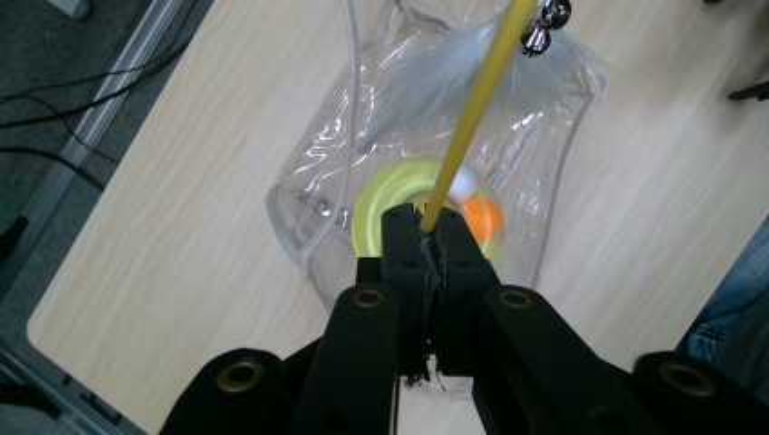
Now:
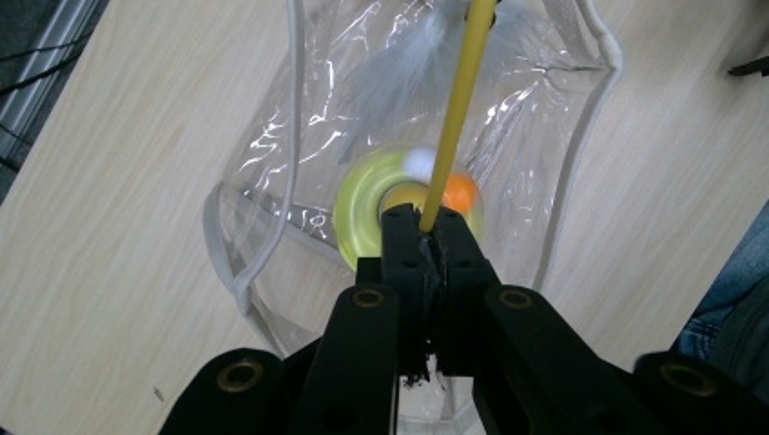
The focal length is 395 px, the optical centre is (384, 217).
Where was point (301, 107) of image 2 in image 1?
[348, 124]
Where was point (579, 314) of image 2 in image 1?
[589, 312]
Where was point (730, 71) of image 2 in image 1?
[729, 96]
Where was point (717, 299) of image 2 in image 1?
[725, 306]
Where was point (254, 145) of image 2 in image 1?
[306, 155]
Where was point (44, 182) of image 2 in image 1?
[133, 182]
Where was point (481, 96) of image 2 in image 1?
[502, 116]
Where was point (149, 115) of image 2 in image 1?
[220, 128]
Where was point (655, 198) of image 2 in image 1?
[661, 208]
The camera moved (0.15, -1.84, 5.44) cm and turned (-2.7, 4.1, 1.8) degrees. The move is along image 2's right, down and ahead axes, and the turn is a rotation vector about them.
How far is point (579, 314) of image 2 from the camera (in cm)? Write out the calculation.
Same point in image 1: (589, 312)
Lens distortion: small
Without the rotation = (589, 312) rotated by (2.7, -4.1, -1.8) degrees = (555, 284)
Shift in y = 284 - 314 = -30 px
Pixels from centre = 284 - 217 = 67 px
Depth = (focal length * move down - pixels from centre * move ahead) / shift = (395 * (-1.84) - 67 * 5.44) / (-30) = (-726.8 - 364.48) / (-30) = -1091.28 / (-30) = 36.4 cm
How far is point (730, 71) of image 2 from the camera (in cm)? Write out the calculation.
Same point in image 1: (729, 96)
Lens distortion: small
Without the rotation = (729, 96) rotated by (2.7, -4.1, -1.8) degrees = (683, 73)
Shift in x = 683 - 730 = -47 px
Pixels from centre = 683 - 384 = 299 px
Depth = (focal length * move right - pixels from centre * move ahead) / shift = (395 * 0.15 - 299 * 5.44) / (-47) = (59.25 - 1626.56) / (-47) = -1567.31 / (-47) = 33.3 cm
